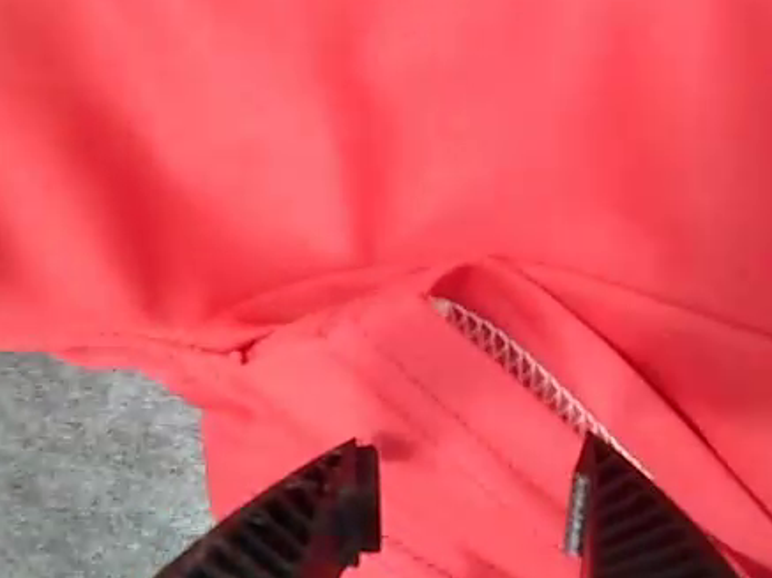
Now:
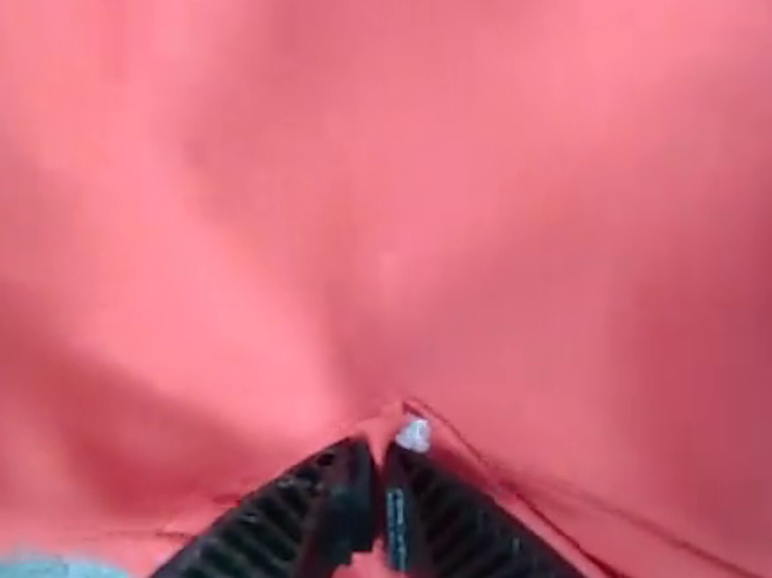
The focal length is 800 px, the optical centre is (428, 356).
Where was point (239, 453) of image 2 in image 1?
[232, 276]
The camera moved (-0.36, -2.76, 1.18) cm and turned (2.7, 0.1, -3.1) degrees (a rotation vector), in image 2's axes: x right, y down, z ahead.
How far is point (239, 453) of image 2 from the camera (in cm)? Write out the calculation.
In image 1: (232, 276)
Lens distortion: small
With the camera's turn undone = (232, 276) rotated by (-2.7, -0.1, 3.1) degrees = (235, 303)
Parallax in y = 303 - 453 = -150 px
Pixels from centre = 303 - 356 = -53 px
Depth = (focal length * move down - pixels from centre * move ahead) / parallax = (800 * (-2.76) - (-53) * 1.18) / (-150) = (-2208 - (-62.54)) / (-150) = -2145.46 / (-150) = 14.3 cm
